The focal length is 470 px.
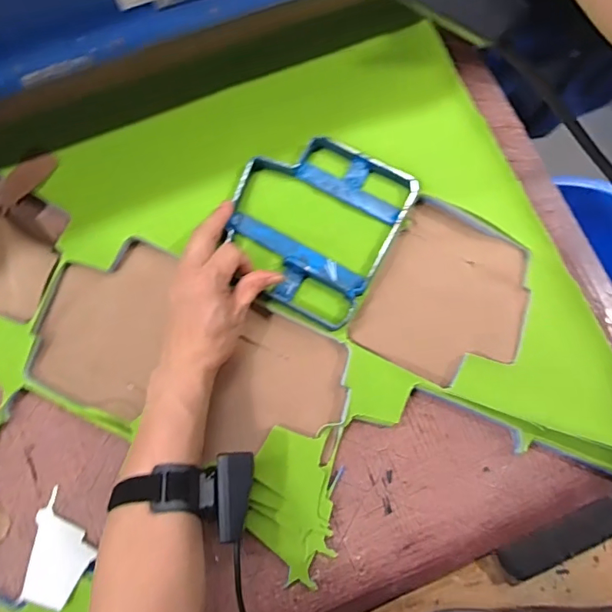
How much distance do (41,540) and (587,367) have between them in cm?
54.1

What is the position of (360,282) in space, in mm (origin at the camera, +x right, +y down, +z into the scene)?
(55, -23, 471)

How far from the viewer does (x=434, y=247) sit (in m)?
0.508

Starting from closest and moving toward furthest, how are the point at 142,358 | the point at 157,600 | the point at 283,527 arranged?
the point at 157,600 < the point at 283,527 < the point at 142,358

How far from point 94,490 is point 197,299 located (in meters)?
0.215

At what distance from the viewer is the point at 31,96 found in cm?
41.5

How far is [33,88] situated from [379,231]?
0.339m

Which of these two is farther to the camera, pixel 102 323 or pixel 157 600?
pixel 102 323

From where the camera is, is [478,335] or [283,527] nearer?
[283,527]

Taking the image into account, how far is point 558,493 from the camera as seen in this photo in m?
0.459

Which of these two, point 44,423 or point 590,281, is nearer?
point 44,423

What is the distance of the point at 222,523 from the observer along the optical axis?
38.4cm

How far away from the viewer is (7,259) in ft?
1.618

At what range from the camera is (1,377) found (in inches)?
18.11

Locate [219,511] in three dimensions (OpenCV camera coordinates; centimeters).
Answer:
(-7.0, 16.7, 38.6)

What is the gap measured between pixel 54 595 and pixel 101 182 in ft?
1.320

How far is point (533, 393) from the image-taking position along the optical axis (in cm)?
46.0

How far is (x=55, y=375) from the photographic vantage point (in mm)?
468

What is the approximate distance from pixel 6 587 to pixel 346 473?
32.9 centimetres

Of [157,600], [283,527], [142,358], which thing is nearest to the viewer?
[157,600]

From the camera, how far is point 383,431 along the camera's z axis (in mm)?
467

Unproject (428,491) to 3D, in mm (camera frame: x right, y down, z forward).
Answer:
(118, 179, 457)

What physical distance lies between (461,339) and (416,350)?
0.157 ft
